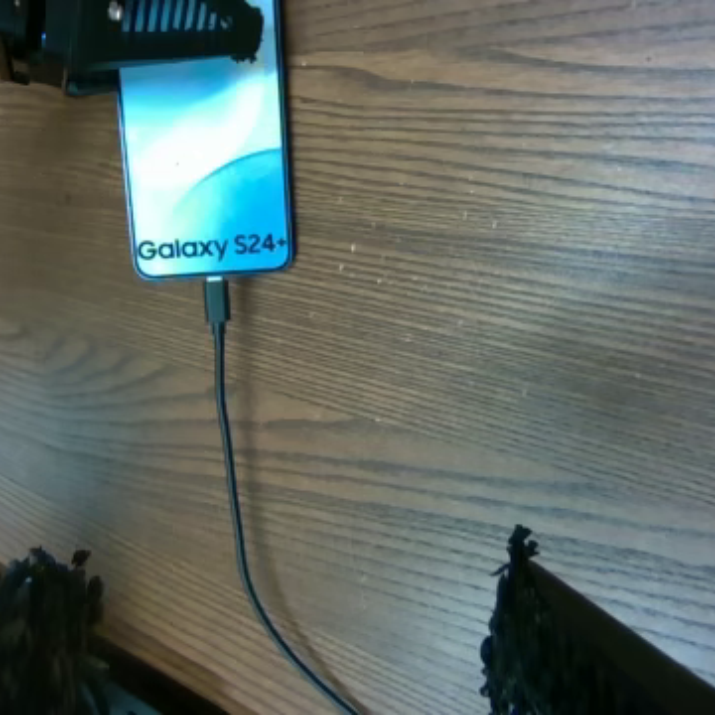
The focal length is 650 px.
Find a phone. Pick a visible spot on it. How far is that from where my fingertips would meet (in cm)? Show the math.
Where the fingertips would meet: at (292, 591), depth ~ 9.5 cm
Phone: at (201, 106), depth ~ 30.4 cm
Forward = object depth - fingertip depth = 30.4 - 9.5 = 20.9 cm
Right of the fingertips ~ -4.4 cm
Down from the fingertips ~ -15.2 cm
Total distance = sqrt(forward**2 + right**2 + down**2) = sqrt(20.9**2 + (-4.4)**2 + (-15.2)**2) = 26.2 cm
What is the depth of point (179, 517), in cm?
38.6
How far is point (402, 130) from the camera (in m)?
0.277
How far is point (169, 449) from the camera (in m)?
0.382
